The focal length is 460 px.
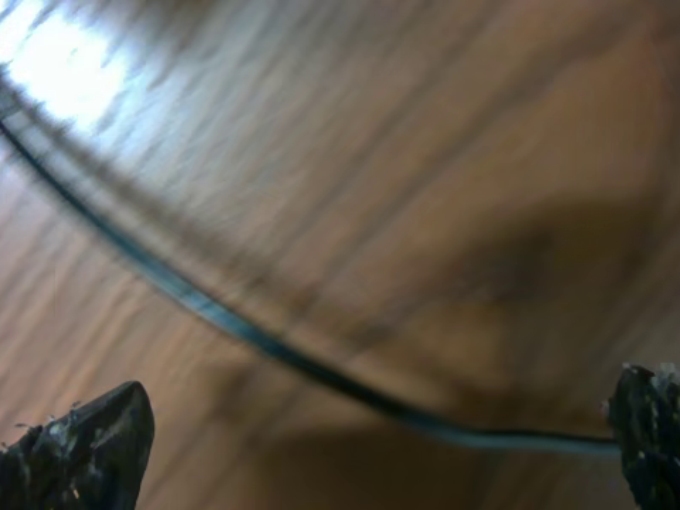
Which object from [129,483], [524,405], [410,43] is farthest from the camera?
[524,405]

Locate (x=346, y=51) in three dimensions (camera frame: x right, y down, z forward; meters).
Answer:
(0.002, -0.051, 0.114)

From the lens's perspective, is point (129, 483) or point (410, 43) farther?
point (410, 43)

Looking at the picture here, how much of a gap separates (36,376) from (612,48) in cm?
17.5

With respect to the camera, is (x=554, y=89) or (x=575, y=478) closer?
(x=554, y=89)

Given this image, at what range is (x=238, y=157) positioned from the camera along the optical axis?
0.381 ft

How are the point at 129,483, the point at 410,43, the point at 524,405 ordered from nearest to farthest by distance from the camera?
the point at 129,483 → the point at 410,43 → the point at 524,405

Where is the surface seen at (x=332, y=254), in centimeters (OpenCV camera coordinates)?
(-0.2, 0.0, 12.3)

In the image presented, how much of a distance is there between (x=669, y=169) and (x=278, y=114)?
0.371 feet

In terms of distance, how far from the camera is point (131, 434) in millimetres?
92

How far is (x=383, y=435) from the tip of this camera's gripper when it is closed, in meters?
0.044

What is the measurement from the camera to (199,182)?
4.56 inches

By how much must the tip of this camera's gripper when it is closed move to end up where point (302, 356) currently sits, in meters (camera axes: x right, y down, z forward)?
(-0.016, -0.007, 0.032)

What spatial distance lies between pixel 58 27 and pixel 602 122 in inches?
5.46

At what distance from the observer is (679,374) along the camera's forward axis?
5.57 inches

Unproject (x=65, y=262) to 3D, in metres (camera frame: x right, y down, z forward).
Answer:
(-0.067, 0.002, 0.116)

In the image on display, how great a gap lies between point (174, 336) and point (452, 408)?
0.081m

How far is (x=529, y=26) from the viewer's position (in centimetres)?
11.7

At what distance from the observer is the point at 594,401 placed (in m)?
0.140

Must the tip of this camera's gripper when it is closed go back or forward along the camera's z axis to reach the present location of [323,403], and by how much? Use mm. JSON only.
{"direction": "forward", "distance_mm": 35}

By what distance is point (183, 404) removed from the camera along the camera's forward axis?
12.6 centimetres

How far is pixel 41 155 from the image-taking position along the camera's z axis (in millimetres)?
111

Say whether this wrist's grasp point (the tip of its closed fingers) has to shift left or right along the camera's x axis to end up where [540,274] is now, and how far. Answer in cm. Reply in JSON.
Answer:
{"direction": "right", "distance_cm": 5.2}

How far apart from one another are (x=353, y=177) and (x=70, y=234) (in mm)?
71

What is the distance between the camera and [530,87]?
0.393 feet

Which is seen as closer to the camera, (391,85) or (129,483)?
(129,483)

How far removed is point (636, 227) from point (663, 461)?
0.083 m
